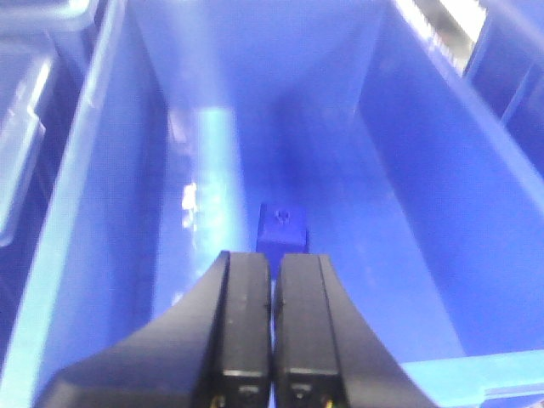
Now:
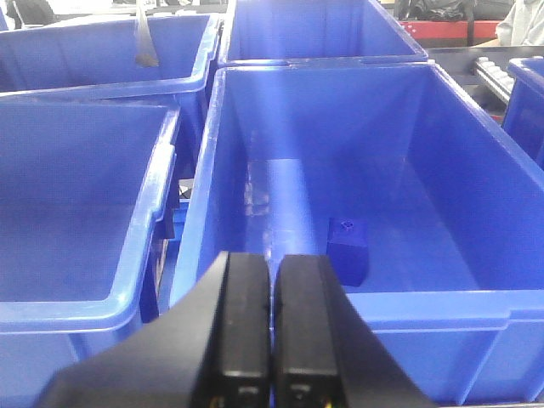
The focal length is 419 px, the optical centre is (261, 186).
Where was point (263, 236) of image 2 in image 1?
[183, 219]
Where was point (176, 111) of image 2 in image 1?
[47, 59]
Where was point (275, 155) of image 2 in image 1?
[203, 103]
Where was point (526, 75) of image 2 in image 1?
[502, 12]
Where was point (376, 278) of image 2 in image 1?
hidden
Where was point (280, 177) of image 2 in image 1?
[208, 134]
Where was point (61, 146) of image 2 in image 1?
out of view
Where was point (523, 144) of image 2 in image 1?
[489, 97]
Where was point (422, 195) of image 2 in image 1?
[373, 156]
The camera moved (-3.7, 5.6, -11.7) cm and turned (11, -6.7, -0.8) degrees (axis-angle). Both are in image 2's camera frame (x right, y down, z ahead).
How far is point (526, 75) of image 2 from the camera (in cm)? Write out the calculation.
Same point in image 1: (502, 12)
Lens distortion: small
With the camera's turn undone = (502, 12) rotated by (-11, 6.7, 0.8) degrees = (557, 95)
Disparity in x = 557 − 526 = 31 px
Pixels from centre = 557 − 261 = 296 px
Depth = (focal length × move right − pixels from centre × move ahead) ÷ disparity = (419 × (-3.7) − 296 × (-11.7)) ÷ 31 = (-1550.3 − (-3463.2)) ÷ 31 = 1912.9 ÷ 31 = 61.7 cm
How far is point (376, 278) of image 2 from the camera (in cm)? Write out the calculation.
Same point in image 1: hidden, so can't triangulate
Estimated depth ≈ 52.0 cm
